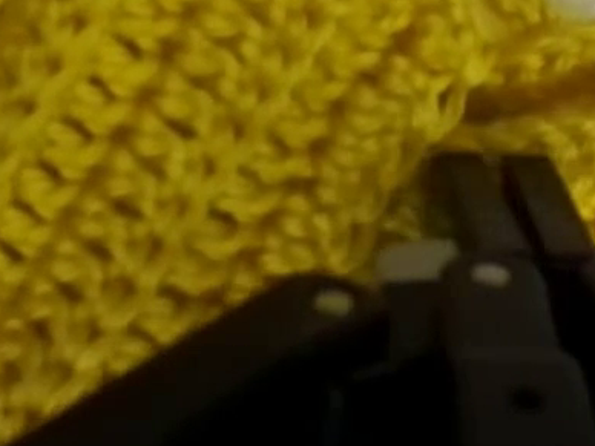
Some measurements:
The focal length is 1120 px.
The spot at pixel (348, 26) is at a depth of 169 mm.
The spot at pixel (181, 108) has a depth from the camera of 168 mm.
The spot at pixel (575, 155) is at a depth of 179 mm.
